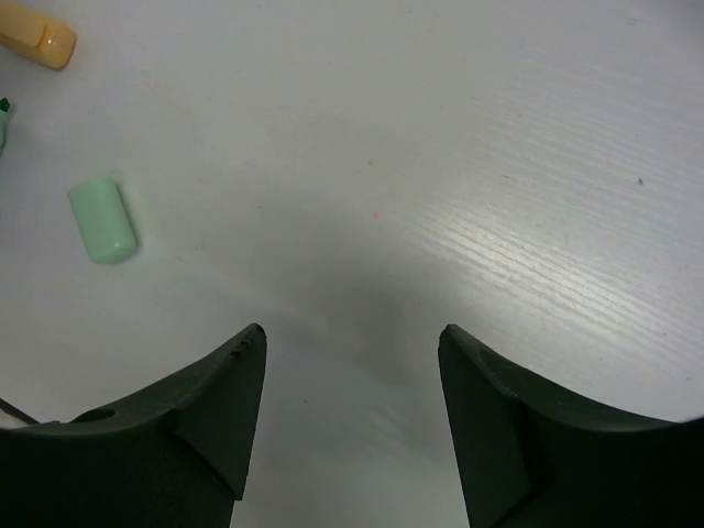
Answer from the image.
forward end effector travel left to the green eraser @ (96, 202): 8 cm
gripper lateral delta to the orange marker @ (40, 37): Left: 16 cm
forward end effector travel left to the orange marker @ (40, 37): 15 cm
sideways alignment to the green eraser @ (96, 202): Left: 13 cm
